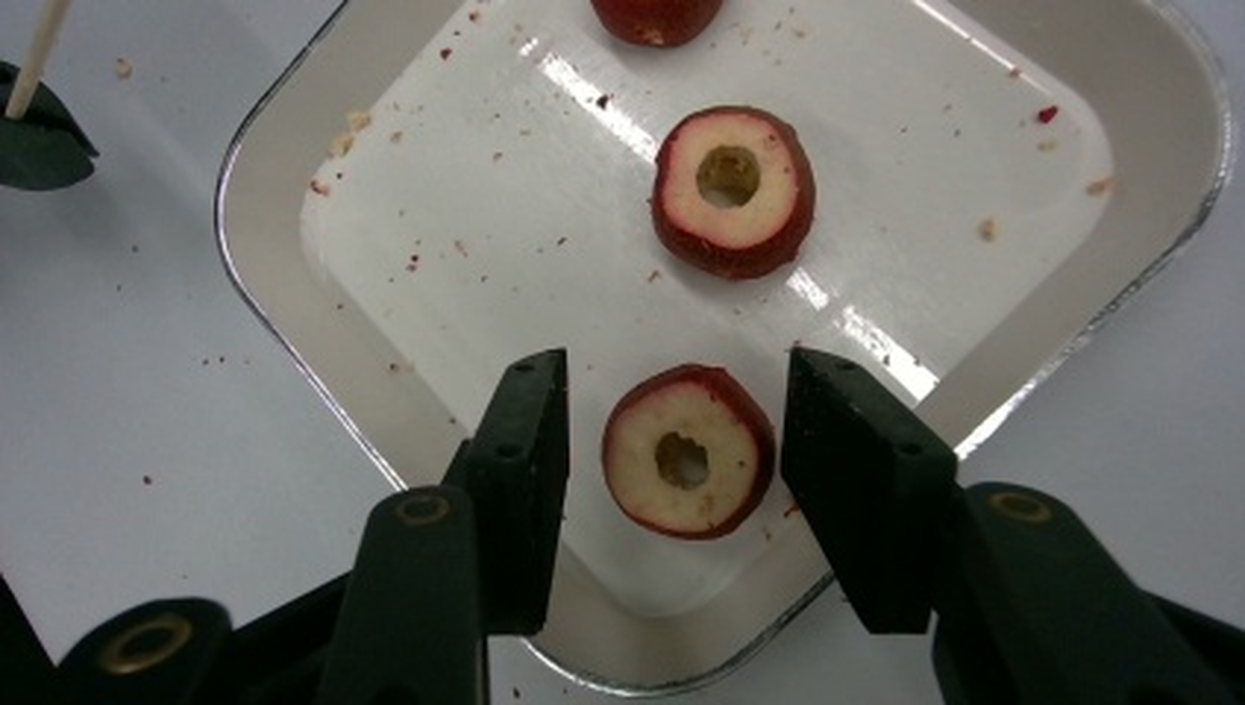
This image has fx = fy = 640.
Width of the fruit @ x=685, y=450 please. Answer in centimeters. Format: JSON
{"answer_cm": 2.8}

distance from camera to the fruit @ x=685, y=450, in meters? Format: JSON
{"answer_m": 0.111}

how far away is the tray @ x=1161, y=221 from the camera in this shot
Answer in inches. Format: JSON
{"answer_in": 4.0}

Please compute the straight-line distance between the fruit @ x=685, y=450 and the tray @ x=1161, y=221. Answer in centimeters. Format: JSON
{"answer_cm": 8.5}

